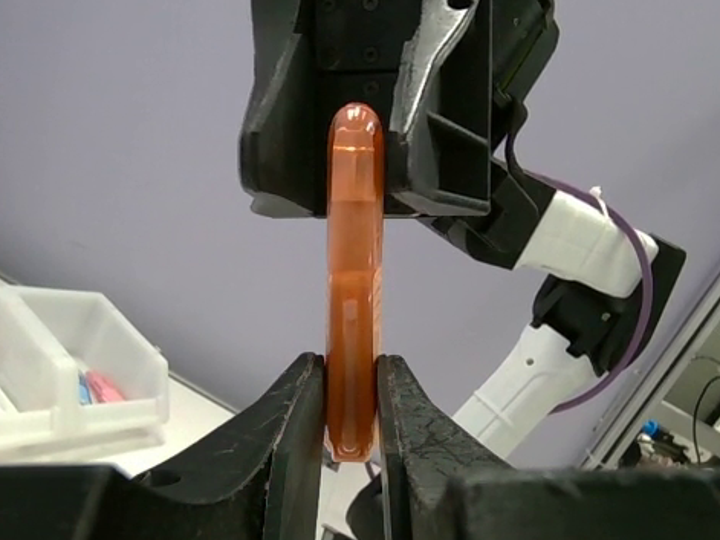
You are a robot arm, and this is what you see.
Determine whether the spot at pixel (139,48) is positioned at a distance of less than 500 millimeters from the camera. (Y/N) N
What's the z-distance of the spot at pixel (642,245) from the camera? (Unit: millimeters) 463 millimeters
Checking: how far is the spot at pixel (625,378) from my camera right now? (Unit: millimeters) 781 millimeters
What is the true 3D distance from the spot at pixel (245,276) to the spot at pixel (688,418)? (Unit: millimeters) 642 millimeters
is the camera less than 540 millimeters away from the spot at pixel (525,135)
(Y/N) N
